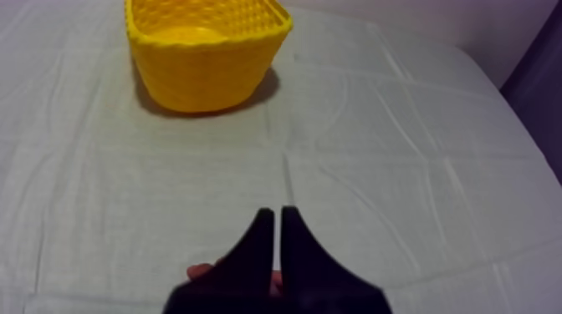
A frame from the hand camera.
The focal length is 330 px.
**Question:** How far is the spot at (198, 264) from me, looking through this camera in cm? Return JSON.
**Answer:** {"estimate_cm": 25.0}

**Question:** Is the spot at (153, 33) nearer to the point the photo was taken from than the spot at (86, 250)? Return JSON.
**Answer:** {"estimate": false}

**Question:** Work out whether the spot at (398, 149) or the spot at (150, 118) is the more distant one. Return JSON.
**Answer:** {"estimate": "spot at (398, 149)"}

**Question:** Please give distance of the spot at (153, 33) from the spot at (150, 118). Report lengths in cm. Return JSON.
**Answer:** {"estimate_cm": 16.4}

**Question:** Which object, the spot at (394, 213) or the spot at (552, 121), has more distance to the camera? Return JSON.
**Answer:** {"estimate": "spot at (552, 121)"}

